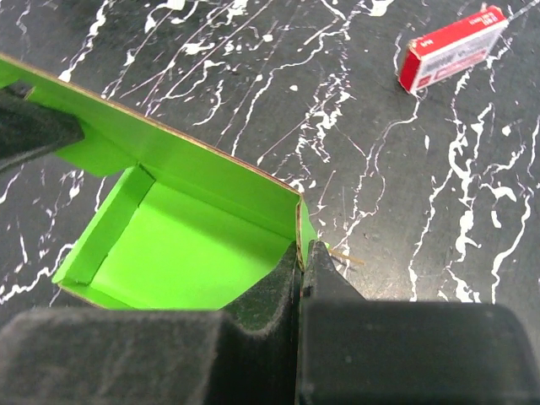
[request] Suppose the picture is shown in a mirror. Does the small red carton at x=450, y=50 then appear on the right?
[reply] no
[request] Which side border of the image, right or left, has less space between it and the small red carton at x=450, y=50?
[reply] right
